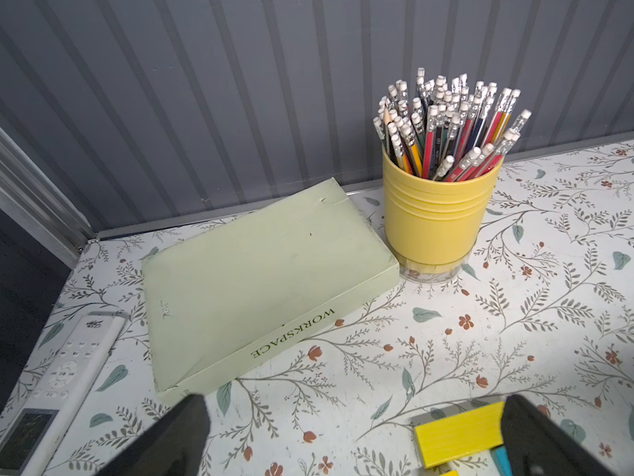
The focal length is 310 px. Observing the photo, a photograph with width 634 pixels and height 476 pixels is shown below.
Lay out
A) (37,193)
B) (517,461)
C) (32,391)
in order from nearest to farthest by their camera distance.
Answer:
1. (517,461)
2. (32,391)
3. (37,193)

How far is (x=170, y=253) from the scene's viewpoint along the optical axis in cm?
41.2

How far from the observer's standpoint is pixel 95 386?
0.368 meters

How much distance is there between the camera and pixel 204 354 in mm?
324

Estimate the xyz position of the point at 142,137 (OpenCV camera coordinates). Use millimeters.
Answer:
(-240, -132, 461)

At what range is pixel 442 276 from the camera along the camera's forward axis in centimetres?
35.2

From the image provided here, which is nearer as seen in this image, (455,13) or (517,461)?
(517,461)

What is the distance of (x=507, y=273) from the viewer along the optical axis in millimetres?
361

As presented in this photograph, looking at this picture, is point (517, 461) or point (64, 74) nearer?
point (517, 461)

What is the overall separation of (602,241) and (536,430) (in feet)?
1.420

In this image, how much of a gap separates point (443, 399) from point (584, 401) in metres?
0.131

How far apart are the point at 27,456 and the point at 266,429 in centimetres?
21.5

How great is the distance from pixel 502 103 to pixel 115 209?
1.874ft

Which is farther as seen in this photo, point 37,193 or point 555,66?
point 37,193

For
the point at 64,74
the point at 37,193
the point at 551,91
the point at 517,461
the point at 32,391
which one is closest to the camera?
the point at 517,461

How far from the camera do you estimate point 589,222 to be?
385 mm

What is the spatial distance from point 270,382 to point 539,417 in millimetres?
296

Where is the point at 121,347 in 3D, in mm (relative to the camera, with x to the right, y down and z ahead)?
(-225, 120, 393)

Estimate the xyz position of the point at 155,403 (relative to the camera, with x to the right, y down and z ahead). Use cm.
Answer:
(-16.4, 16.0, 34.4)

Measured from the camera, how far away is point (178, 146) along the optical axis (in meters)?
0.475

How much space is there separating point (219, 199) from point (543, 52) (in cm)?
54.7

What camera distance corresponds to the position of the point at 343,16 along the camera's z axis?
37.2 centimetres

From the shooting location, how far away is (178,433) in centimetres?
8.6
